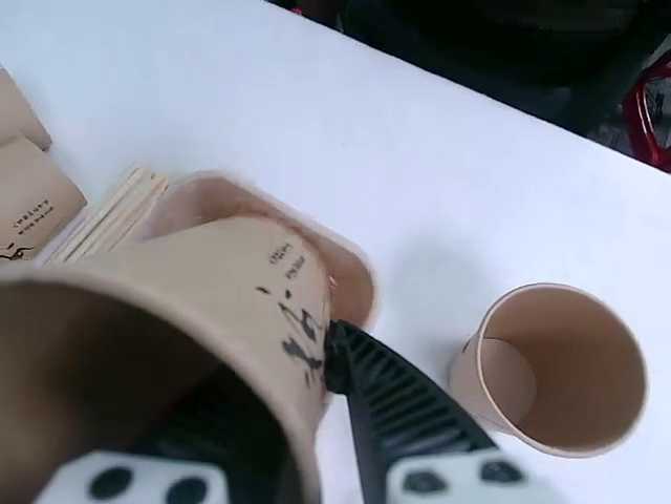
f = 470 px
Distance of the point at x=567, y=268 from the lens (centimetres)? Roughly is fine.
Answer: It's roughly 32 cm from the lens.
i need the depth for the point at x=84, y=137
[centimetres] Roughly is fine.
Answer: That's 34 cm.
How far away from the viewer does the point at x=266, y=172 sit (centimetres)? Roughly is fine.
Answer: 33 cm or so.
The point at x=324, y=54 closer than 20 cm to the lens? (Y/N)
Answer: N
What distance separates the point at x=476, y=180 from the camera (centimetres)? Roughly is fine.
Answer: About 34 cm from the camera.
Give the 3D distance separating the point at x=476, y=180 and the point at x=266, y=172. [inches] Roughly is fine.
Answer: Just about 6 in.
